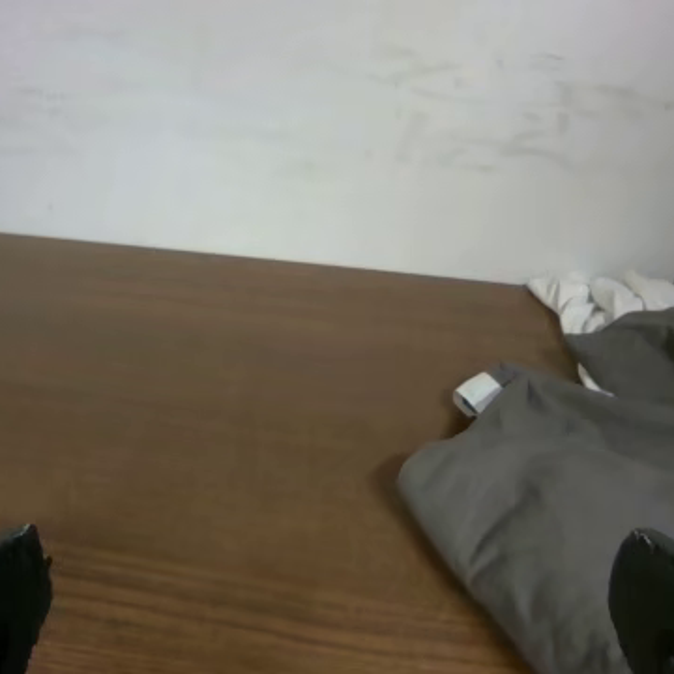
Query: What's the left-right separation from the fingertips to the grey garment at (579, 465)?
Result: 4.9 inches right.
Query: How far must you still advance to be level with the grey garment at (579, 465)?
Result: ~7.0 inches.
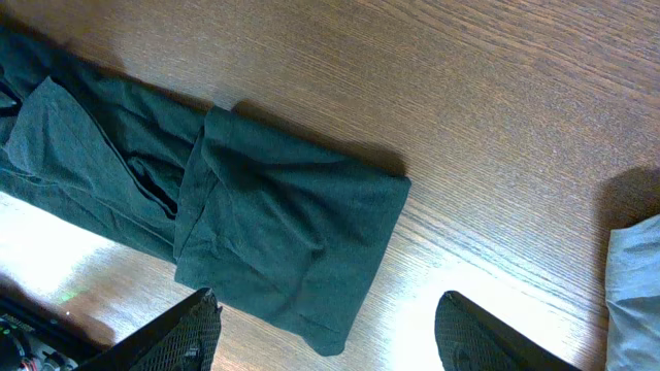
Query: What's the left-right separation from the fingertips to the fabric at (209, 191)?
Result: 4.5 inches left.
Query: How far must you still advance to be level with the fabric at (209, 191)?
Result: ~8.6 inches.
